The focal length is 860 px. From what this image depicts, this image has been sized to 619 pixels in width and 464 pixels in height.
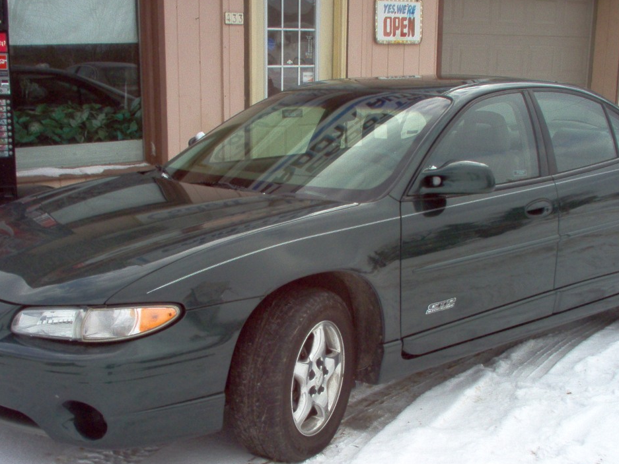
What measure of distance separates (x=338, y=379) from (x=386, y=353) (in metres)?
0.27

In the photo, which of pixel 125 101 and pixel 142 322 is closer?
pixel 142 322

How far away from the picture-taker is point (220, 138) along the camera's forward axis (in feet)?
15.6

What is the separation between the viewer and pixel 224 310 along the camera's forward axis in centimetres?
314

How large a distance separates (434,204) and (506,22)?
7.72 metres

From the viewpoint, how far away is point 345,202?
373 centimetres

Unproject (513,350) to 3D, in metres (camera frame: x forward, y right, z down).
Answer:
(4.89, 1.15, 0.67)

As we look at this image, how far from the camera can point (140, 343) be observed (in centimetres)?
296

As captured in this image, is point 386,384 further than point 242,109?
No

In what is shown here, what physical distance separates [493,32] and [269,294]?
8365mm

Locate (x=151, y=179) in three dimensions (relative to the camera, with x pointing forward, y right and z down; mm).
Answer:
(4382, -800, -264)

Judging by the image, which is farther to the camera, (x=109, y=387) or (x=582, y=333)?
(x=582, y=333)

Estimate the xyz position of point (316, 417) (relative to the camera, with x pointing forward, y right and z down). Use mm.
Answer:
(3542, 30, 766)

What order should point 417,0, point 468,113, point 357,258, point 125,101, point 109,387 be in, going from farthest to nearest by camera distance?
point 417,0 → point 125,101 → point 468,113 → point 357,258 → point 109,387

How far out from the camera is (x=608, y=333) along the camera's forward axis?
5215 millimetres

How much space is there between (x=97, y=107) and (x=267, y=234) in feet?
15.4

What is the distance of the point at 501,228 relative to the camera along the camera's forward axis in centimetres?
415

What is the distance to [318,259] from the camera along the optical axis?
342cm

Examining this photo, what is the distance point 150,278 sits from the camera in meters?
3.02

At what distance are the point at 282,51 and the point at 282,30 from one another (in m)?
0.19

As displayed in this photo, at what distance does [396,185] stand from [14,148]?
139 inches

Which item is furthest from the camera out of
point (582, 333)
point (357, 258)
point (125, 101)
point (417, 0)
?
point (417, 0)

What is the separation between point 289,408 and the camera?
131 inches
